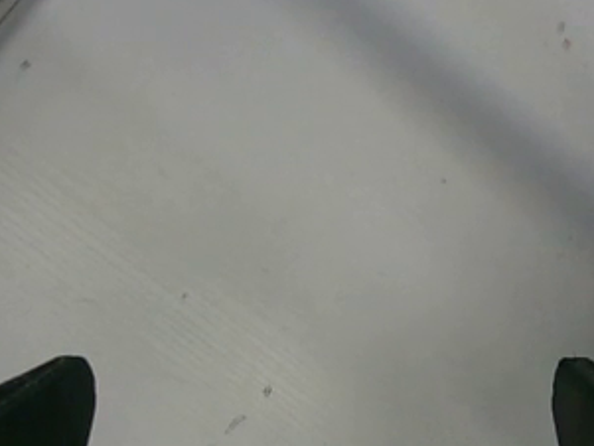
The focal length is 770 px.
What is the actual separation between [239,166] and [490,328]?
0.16m

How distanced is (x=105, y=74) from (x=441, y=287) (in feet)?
0.67

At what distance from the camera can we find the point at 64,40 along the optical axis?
1.270 feet

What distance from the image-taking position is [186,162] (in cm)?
39.0

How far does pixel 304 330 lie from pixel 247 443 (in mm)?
62

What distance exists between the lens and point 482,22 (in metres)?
0.46

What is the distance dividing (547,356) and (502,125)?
5.38 inches

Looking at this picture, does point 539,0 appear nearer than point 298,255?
No

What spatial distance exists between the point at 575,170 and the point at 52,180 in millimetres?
296

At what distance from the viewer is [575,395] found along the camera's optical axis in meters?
0.13

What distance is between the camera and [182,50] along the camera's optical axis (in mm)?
403

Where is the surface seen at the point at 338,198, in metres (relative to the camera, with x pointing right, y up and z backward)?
(0.022, 0.013, -0.410)

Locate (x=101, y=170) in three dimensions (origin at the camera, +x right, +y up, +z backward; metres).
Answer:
(-0.092, 0.024, -0.378)

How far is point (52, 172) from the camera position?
0.37m

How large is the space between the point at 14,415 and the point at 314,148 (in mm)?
307

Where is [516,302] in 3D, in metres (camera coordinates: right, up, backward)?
(0.124, -0.045, -0.426)

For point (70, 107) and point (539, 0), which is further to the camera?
point (539, 0)

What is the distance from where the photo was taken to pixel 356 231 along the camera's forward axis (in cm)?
40.8

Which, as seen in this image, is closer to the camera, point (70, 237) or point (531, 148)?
point (70, 237)

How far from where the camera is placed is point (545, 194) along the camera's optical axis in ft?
1.47

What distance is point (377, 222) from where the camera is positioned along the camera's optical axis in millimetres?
413
